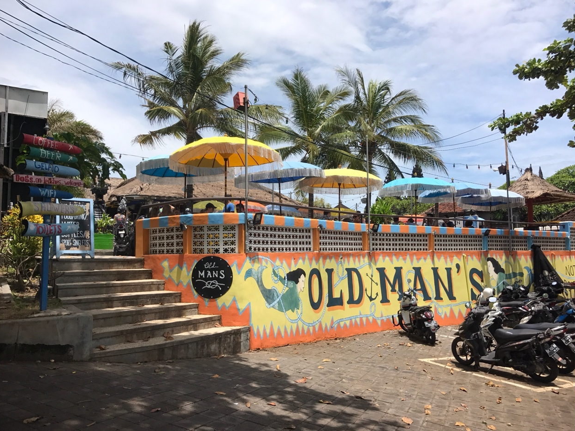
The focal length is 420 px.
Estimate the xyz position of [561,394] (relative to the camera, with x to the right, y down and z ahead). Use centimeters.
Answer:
(374, 244, 576)

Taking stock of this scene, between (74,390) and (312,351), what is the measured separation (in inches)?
164

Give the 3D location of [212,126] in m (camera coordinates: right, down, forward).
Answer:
(-3.25, -3.87, 18.32)

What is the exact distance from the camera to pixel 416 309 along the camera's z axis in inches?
356

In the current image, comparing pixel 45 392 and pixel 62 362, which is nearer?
pixel 45 392

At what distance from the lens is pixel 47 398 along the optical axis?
389 cm

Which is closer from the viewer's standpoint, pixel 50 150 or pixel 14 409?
pixel 14 409

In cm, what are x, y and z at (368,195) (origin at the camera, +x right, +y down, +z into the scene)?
(192, -47, 1000)

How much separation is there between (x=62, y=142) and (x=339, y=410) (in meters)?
5.01

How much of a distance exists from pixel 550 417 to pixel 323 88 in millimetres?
17946

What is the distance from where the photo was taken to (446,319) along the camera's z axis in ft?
38.3

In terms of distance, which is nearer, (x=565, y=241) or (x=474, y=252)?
(x=474, y=252)

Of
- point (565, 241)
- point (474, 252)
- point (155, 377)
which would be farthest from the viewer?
point (565, 241)

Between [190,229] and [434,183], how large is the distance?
8920 millimetres

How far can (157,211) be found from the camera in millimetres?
9950

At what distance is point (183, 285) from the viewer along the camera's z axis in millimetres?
7514

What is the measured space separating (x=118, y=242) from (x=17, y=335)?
455cm

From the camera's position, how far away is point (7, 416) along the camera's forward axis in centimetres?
345

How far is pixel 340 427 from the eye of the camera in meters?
4.13

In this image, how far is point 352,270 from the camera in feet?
31.3

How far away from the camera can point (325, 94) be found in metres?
20.8

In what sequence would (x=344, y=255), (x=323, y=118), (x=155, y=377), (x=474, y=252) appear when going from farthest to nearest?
(x=323, y=118) → (x=474, y=252) → (x=344, y=255) → (x=155, y=377)

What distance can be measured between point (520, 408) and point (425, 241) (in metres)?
6.73
